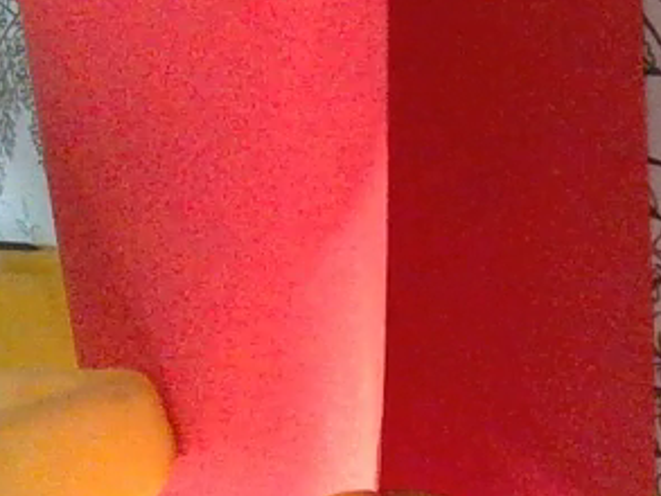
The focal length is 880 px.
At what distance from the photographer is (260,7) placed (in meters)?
0.097

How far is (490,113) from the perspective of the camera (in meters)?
0.085

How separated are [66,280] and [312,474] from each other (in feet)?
0.162

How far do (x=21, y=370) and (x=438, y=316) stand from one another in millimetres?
59

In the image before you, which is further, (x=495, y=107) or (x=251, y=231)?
(x=251, y=231)

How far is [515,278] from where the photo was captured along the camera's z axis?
0.089 metres

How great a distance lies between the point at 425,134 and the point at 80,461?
6.1 centimetres

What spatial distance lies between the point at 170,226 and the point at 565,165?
5.4 cm

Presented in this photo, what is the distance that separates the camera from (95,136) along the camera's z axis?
0.394 ft

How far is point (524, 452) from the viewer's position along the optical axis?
0.094 m

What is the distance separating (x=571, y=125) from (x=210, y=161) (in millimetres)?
45

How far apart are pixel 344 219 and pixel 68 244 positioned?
0.171 ft

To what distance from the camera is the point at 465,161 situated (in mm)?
87

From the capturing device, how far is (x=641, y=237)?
0.275ft

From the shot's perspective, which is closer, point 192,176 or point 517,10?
point 517,10

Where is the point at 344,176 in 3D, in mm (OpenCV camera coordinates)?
(2, -8, 96)

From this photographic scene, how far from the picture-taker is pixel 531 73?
0.271 feet

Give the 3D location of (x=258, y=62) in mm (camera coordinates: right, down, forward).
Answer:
(-8, -21, 99)

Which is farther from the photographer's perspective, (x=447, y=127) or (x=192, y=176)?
(x=192, y=176)

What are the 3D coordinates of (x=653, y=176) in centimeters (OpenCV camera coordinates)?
(3.1, -0.7, 8.2)

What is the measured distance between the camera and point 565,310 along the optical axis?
0.290ft
